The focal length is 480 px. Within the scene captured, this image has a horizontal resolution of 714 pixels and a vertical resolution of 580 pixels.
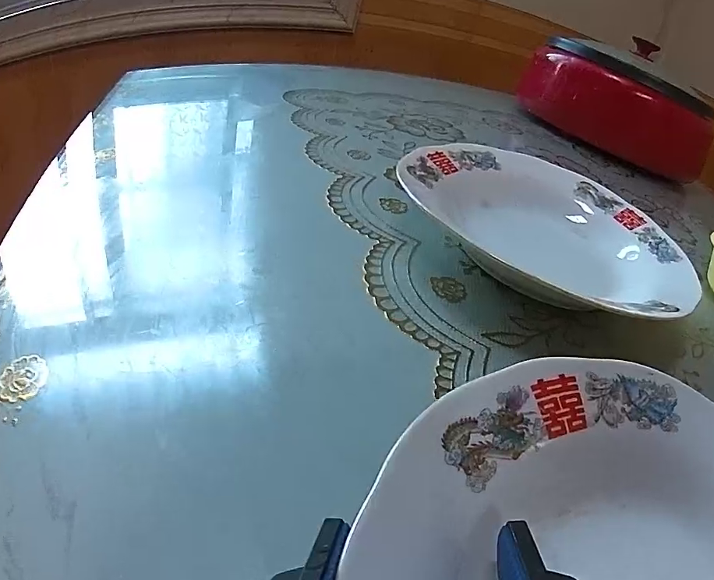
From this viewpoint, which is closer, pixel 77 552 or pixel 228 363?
pixel 77 552

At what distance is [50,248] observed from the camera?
24.6 centimetres

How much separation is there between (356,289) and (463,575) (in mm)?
156

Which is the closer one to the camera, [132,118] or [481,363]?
[481,363]

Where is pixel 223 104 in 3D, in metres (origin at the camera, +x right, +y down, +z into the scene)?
(-0.148, -0.208, 0.487)

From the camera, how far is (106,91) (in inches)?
44.12

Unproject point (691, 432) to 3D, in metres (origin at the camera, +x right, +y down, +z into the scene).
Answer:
(0.128, 0.049, 0.146)

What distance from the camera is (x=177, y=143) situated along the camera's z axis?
0.384 metres

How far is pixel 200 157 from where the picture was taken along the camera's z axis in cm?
35.9

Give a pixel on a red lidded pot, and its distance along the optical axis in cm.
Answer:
[615,104], 55.8 cm

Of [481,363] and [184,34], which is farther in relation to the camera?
[184,34]

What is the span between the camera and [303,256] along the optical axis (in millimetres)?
262

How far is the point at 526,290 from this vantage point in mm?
249

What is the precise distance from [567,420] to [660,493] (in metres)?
0.050

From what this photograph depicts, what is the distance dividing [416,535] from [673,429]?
113 millimetres

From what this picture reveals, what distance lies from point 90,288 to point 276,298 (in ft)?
0.325

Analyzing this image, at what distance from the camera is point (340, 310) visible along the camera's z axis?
228mm

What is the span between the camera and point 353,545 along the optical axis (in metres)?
0.098
